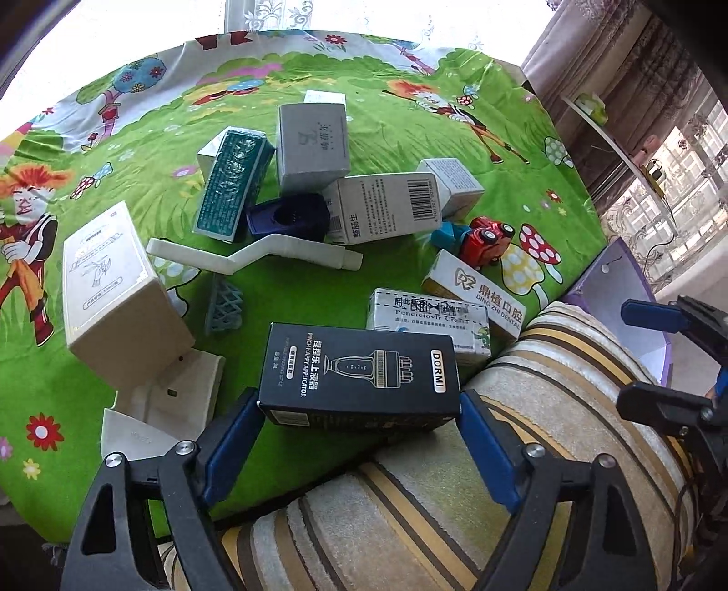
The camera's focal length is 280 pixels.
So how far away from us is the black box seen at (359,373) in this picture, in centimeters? Approx. 10.8 centimeters.
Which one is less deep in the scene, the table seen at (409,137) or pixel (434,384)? Pixel (434,384).
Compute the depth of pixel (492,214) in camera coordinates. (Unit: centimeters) Approx. 24.3 centimeters.
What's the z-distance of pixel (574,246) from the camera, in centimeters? Approx. 26.6 centimeters.
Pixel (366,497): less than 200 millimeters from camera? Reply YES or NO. YES.
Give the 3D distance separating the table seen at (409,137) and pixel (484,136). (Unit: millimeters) Approx. 160 millimeters.
